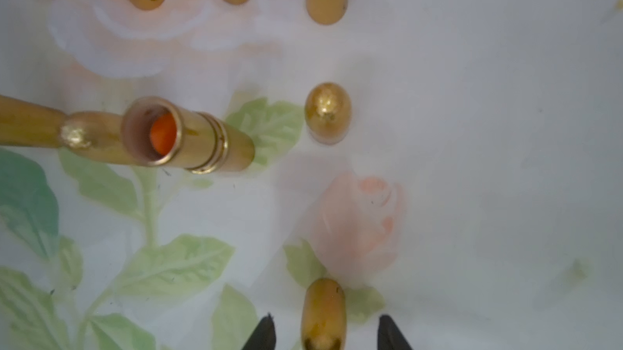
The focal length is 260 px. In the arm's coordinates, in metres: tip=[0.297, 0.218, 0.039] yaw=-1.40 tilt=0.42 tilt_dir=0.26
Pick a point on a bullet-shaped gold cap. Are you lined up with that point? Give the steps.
Bullet-shaped gold cap: pixel (323, 317)
Spot straight below the gripper: (327, 327)
Error right in the image ≈ -0.002 m
Error up in the image ≈ 0.001 m
Image right, in the arm's axes = (cos(yaw), sin(yaw)) = (cos(-1.40), sin(-1.40)) = (0.170, -0.985)
Image up, in the arm's axes = (-sin(yaw), cos(yaw)) = (0.985, 0.170)
Move = error right × image right + error up × image up = -0.002 × (0.170, -0.985) + 0.001 × (0.985, 0.170) = (0.001, 0.002) m
Goal = tip + move = (0.297, 0.218) + (0.001, 0.002) = (0.298, 0.220) m
Distance to move = √(0.001² + 0.002²) = 0.002 m
Lined up (within 0.02 m)? 0.002 < 0.02, so yes
